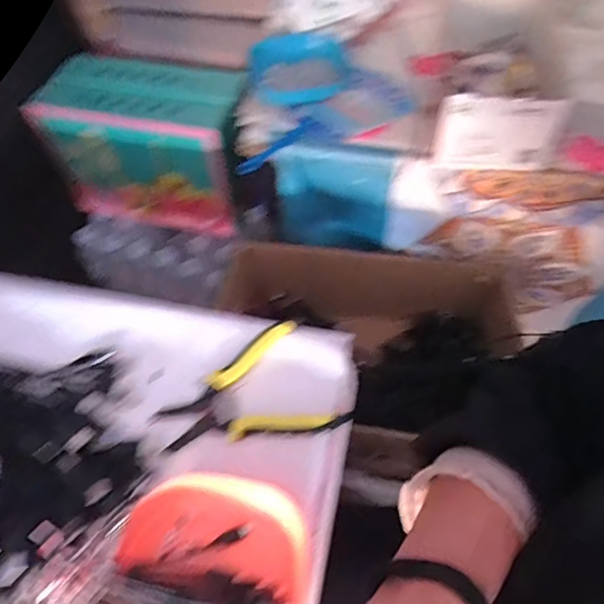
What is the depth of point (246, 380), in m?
0.45
